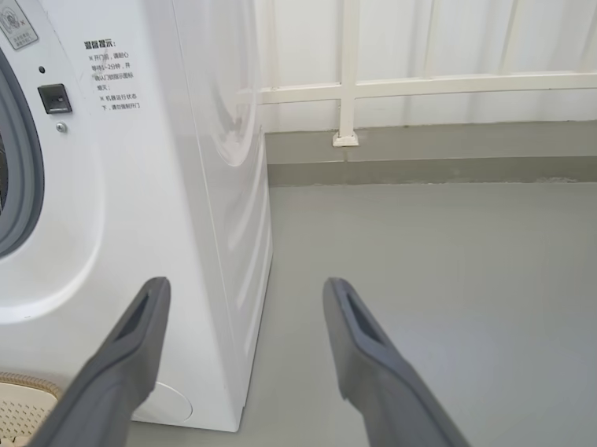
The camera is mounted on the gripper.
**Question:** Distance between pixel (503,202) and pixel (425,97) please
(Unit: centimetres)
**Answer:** about 38.5cm

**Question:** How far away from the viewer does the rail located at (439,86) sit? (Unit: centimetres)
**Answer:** about 105.5cm

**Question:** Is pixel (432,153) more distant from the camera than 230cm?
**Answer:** nope

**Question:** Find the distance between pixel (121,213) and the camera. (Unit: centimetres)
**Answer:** about 30.5cm

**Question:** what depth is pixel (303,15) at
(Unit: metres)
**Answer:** about 0.996m

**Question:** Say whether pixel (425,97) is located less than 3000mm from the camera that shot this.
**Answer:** yep

